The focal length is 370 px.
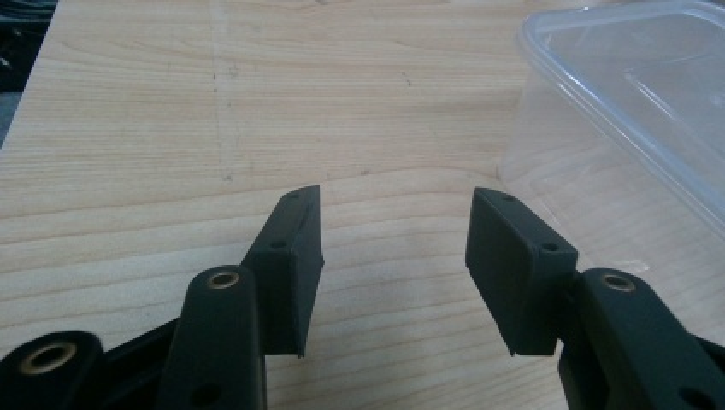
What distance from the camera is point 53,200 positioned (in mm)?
130

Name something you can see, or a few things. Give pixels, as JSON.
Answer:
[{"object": "container", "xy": [635, 94]}]

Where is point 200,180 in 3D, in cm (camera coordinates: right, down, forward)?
(-6.2, -1.0, 14.3)

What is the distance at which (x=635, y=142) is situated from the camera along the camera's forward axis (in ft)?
0.322

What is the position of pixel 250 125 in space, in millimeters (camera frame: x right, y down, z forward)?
(-49, -35, 164)

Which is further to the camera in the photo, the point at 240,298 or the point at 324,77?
the point at 324,77

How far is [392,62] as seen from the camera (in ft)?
0.681

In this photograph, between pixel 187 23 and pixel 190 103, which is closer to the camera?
pixel 190 103

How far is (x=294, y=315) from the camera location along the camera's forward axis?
7.7 centimetres

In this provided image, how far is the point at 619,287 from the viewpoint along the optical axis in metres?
0.067

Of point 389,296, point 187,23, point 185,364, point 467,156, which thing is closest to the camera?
point 185,364

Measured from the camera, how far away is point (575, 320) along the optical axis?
7.0cm

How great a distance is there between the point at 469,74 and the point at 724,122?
0.420 ft

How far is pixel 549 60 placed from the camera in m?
0.114

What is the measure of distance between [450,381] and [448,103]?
135 millimetres

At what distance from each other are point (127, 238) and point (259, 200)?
46 mm

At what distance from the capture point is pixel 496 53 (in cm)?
23.0
